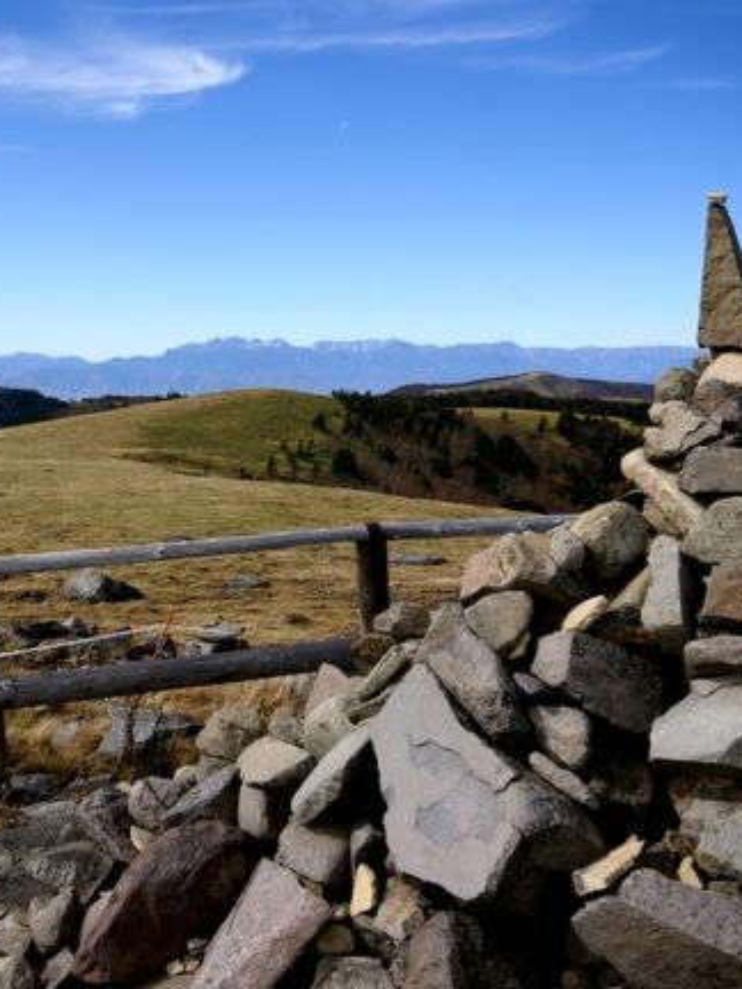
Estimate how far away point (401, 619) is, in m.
6.246
